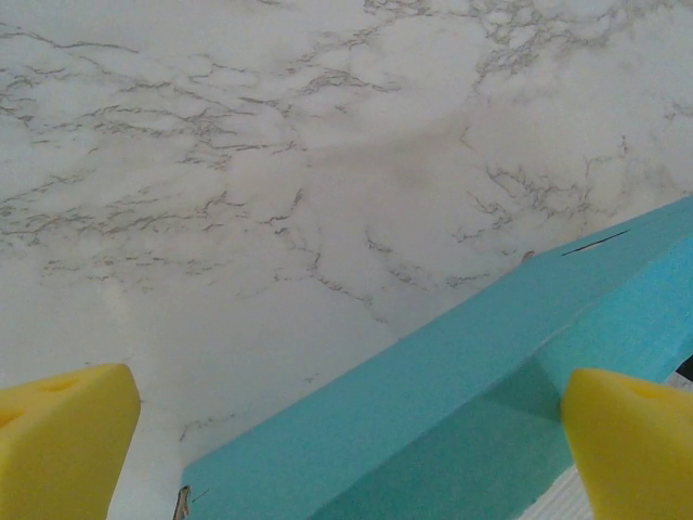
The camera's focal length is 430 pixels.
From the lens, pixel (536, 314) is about 4.8 inches away.
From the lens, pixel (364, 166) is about 9.6 inches away.
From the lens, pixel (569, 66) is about 13.2 inches away.
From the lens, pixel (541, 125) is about 12.0 inches away.
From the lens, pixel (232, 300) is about 7.9 inches away.
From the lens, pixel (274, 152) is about 9.0 inches away.
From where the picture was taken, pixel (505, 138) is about 11.4 inches away.
